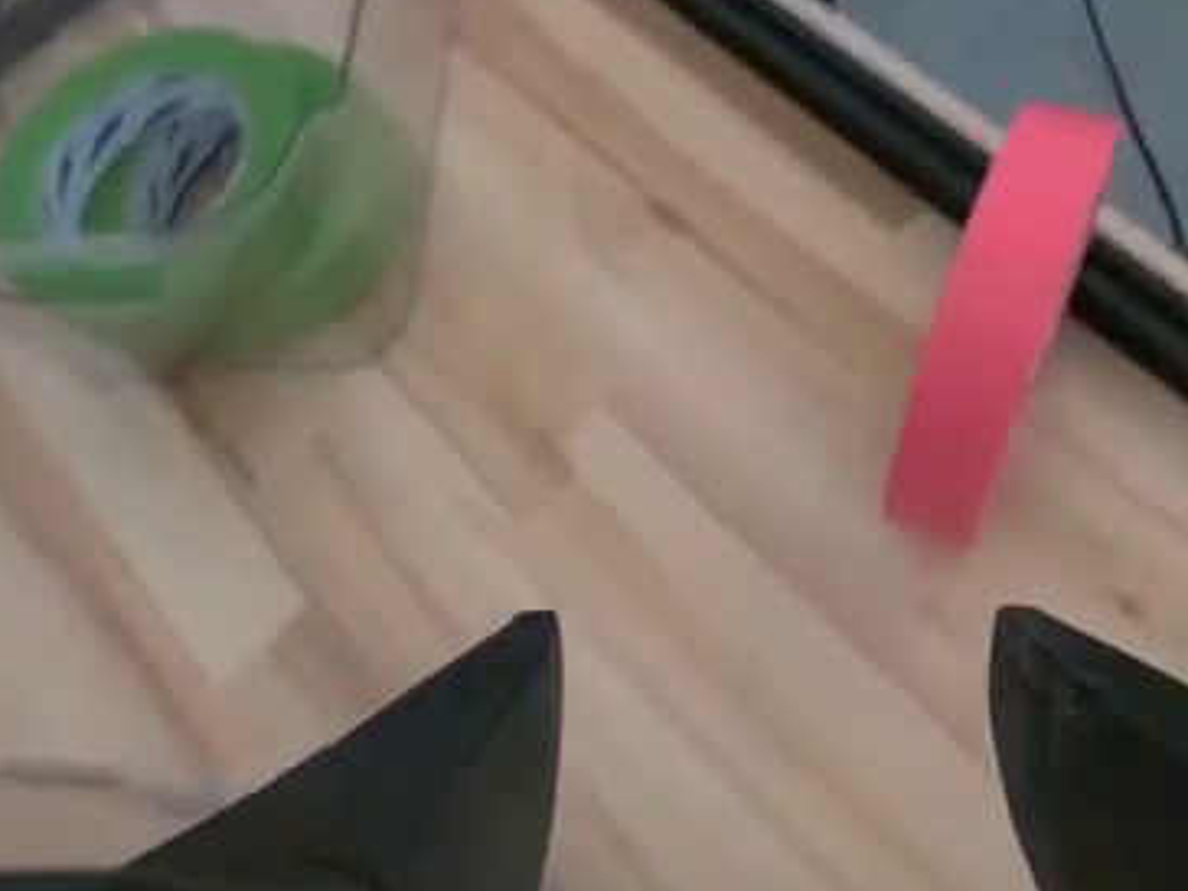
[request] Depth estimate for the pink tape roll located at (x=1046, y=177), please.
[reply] 0.241 m.
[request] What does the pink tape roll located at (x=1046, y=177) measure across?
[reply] 0.025 m.
